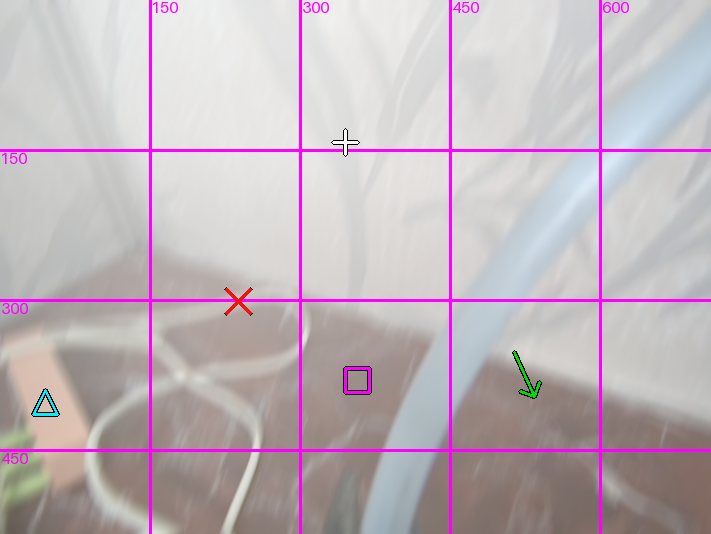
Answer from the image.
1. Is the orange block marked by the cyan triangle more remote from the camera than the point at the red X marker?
No.
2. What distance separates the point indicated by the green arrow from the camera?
~0.363 m.
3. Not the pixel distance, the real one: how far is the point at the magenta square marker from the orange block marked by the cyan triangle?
~0.272 m.
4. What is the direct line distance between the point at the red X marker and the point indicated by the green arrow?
~0.364 m.
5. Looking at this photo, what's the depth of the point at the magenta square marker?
~0.377 m.
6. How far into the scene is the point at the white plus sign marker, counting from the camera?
~0.399 m.
